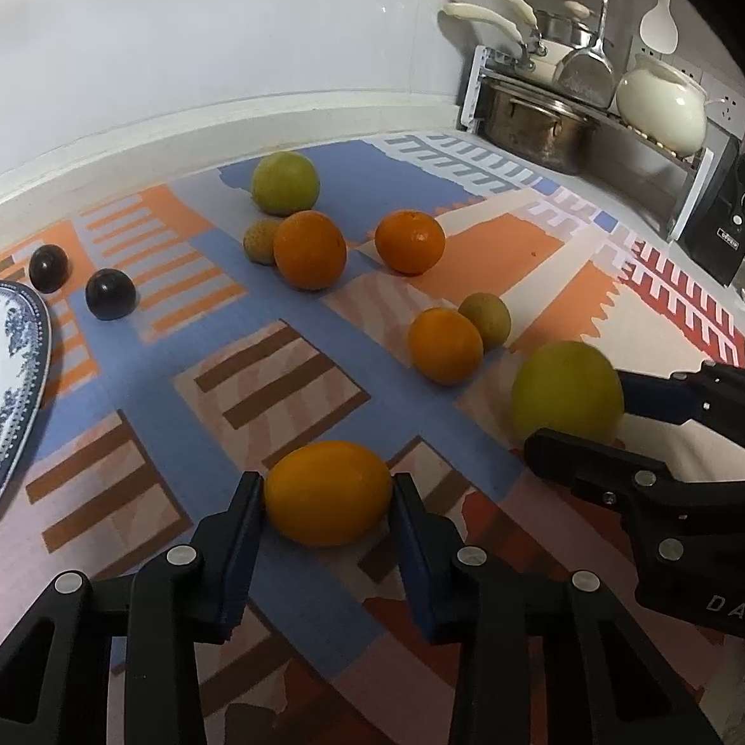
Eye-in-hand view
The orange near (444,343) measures 3 cm across.
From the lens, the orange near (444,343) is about 15 cm away.
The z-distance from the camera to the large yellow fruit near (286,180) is 23 cm.
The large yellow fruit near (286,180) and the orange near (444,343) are 16 cm apart.
